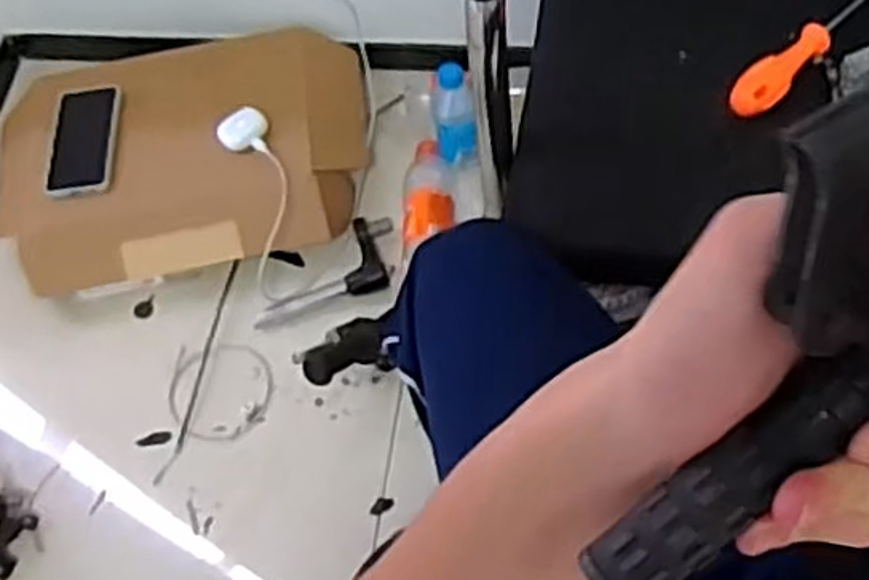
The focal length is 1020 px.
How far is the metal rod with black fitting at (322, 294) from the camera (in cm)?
125.0
